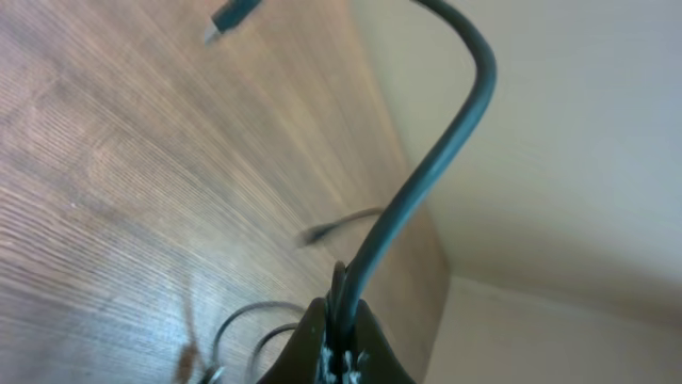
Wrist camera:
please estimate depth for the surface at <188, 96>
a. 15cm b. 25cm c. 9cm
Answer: b
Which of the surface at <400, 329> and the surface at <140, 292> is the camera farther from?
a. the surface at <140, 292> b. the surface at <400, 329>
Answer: b
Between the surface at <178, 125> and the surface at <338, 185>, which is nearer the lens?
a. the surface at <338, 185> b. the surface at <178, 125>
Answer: b
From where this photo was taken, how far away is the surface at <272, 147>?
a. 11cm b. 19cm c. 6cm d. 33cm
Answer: d
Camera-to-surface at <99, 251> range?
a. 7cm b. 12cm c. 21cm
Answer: c
